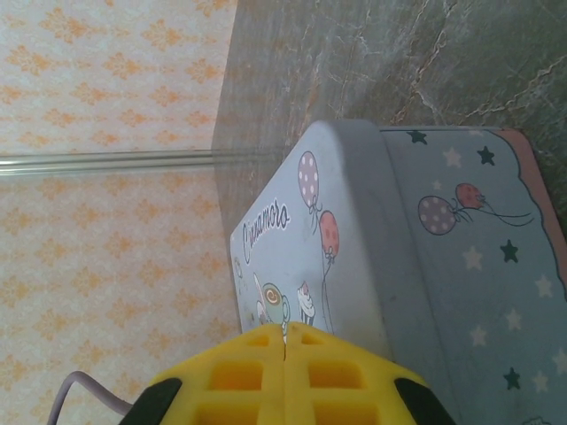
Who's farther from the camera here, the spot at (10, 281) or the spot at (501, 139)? The spot at (10, 281).
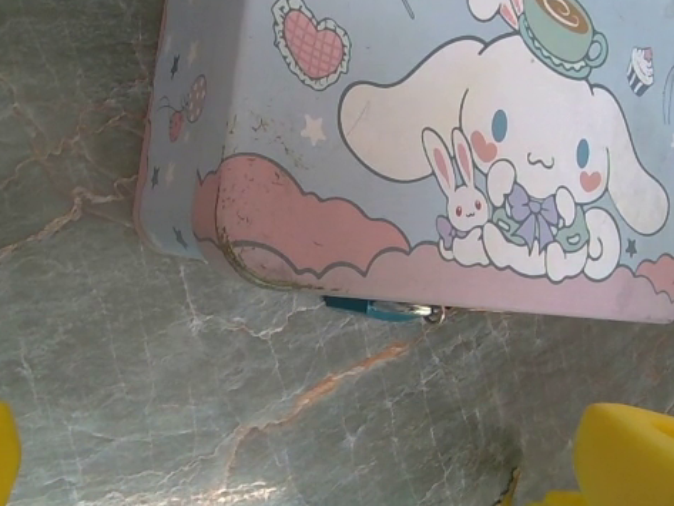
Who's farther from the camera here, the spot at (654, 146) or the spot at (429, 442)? The spot at (429, 442).
